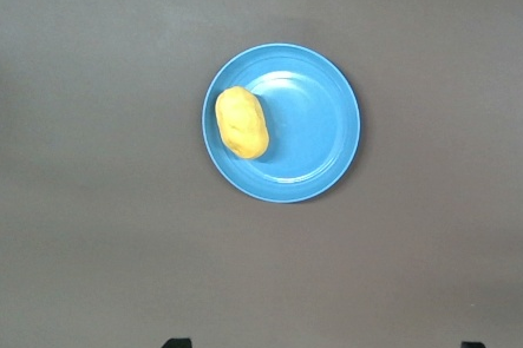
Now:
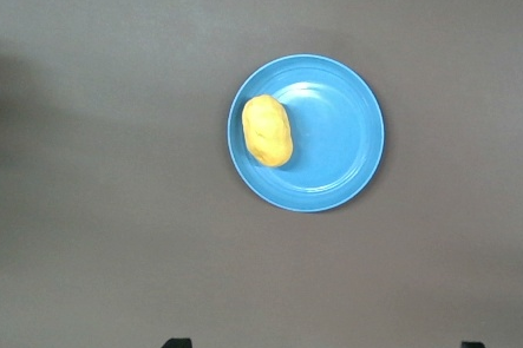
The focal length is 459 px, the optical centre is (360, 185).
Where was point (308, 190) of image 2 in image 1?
[288, 180]
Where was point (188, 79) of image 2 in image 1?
[160, 75]
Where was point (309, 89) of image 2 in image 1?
[283, 78]
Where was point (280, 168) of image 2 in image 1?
[257, 159]
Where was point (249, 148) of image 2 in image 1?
[224, 140]
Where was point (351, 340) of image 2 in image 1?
[340, 328]
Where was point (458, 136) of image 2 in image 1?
[436, 118]
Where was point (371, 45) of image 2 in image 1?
[342, 30]
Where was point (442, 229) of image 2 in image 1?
[425, 213]
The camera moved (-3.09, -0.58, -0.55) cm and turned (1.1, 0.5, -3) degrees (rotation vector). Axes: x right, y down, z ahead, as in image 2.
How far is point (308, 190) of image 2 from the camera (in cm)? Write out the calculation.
Same point in image 1: (288, 180)
Lens distortion: small
Without the rotation = (288, 180) rotated by (-1.1, -0.5, 3) degrees = (284, 185)
Parallax in x = 284 - 308 = -24 px
Pixels from centre = 284 - 360 = -76 px
Depth = (focal length * move right - pixels from centre * move ahead) / parallax = (459 * (-3.09) - (-76) * (-0.55)) / (-24) = (-1418.31 - 41.8) / (-24) = -1460.11 / (-24) = 60.8 cm
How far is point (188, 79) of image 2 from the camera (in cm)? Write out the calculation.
Same point in image 1: (160, 75)
Lens distortion: small
Without the rotation = (160, 75) rotated by (-1.1, -0.5, 3) degrees = (162, 73)
Parallax in x = 162 - 188 = -26 px
Pixels from centre = 162 - 360 = -198 px
Depth = (focal length * move right - pixels from centre * move ahead) / parallax = (459 * (-3.09) - (-198) * (-0.55)) / (-26) = (-1418.31 - 108.9) / (-26) = -1527.21 / (-26) = 58.7 cm
